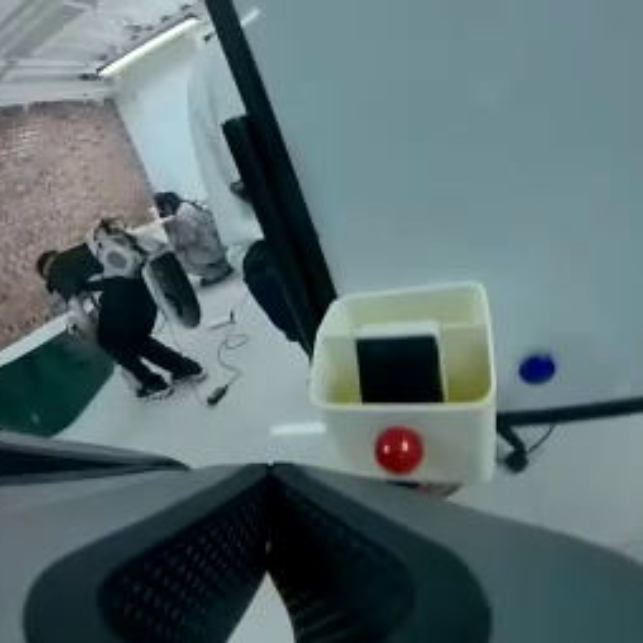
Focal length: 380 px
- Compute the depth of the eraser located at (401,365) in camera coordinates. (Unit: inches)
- Approximately 9.0 inches
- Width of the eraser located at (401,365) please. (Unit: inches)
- Approximately 2.1 inches
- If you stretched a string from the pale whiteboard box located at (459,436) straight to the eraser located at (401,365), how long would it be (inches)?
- Approximately 2.2 inches
